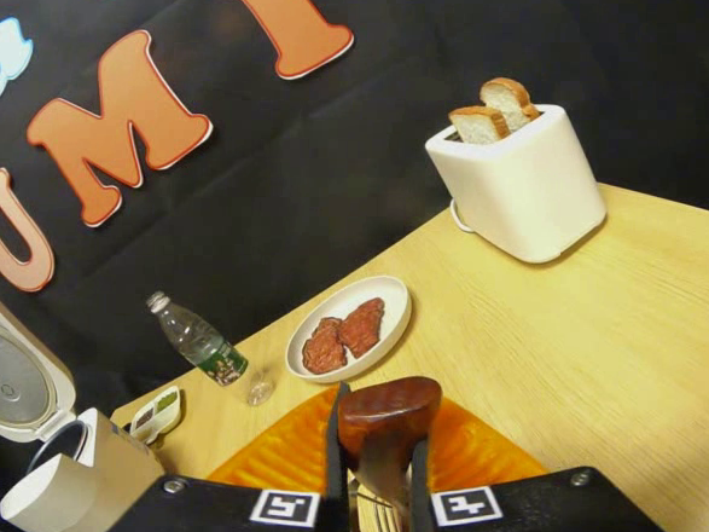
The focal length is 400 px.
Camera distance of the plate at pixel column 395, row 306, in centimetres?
49.9 cm
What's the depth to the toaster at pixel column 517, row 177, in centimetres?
32.8 cm
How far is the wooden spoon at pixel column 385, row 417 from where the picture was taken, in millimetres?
100 mm
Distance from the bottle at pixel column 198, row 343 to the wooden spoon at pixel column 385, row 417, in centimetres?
41.9 cm
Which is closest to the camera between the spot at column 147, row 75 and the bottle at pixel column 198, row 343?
the bottle at pixel column 198, row 343
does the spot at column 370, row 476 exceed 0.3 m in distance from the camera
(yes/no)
no
